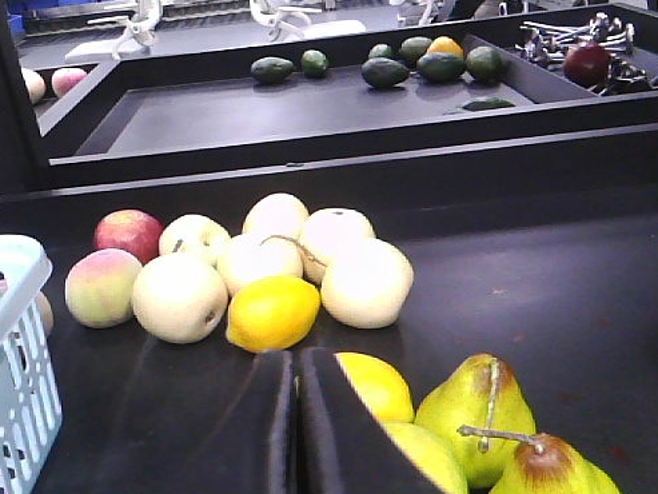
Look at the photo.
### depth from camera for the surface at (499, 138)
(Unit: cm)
approximately 91.4 centimetres

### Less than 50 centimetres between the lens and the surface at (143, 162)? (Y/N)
N

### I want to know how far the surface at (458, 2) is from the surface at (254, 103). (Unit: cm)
approximately 140.7 centimetres

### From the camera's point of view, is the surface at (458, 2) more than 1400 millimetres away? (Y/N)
Y

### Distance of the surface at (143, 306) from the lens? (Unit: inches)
approximately 23.0 inches

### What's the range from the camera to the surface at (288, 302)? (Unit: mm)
approximately 572 millimetres

